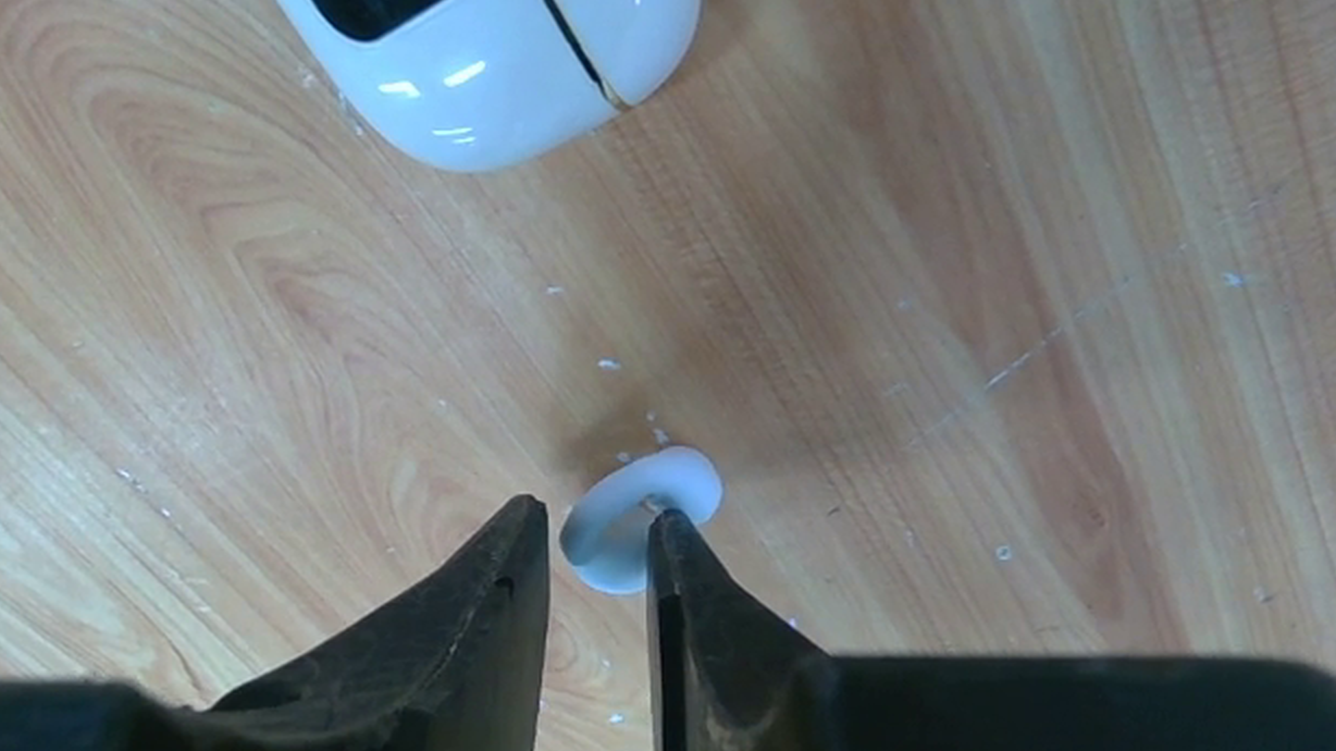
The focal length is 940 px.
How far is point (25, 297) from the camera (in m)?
0.15
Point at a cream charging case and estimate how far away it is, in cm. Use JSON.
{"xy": [490, 5], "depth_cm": 9.6}
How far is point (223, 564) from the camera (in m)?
0.18
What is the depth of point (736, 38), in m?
0.12
